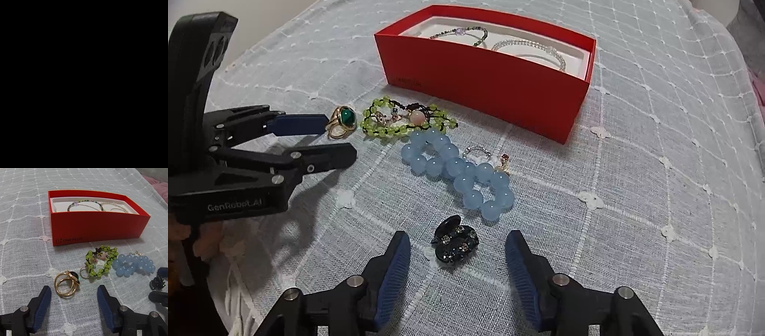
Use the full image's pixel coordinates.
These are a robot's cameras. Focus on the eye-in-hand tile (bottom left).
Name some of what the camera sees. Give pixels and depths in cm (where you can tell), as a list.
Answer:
- dark jewelled clip (156,282): 12.1 cm
- small silver ring (83,274)
- green beaded bracelet (83,204)
- clear beaded bracelet (115,205)
- green stone (66,284): 10.9 cm
- lime-green bead bracelet (100,262)

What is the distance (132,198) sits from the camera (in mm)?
362

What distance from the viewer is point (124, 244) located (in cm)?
17.3

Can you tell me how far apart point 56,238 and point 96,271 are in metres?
0.07

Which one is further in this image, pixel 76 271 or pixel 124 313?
pixel 76 271

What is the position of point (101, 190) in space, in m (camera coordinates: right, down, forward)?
(0.072, -0.244, 0.360)

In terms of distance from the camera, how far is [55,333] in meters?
0.07

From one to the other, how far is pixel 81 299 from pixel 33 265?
2.81 inches

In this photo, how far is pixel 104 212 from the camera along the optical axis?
0.424 feet

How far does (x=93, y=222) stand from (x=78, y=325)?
4.79 inches

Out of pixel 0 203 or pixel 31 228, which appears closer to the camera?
pixel 31 228

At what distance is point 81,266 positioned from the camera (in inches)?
5.10

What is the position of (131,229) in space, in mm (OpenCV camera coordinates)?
(83, -40, 167)

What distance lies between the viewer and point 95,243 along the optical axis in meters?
0.16

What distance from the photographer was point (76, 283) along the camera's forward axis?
0.11 meters

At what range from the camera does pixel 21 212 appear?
0.19 m

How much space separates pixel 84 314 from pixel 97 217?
115mm

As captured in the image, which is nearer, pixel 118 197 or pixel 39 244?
pixel 39 244
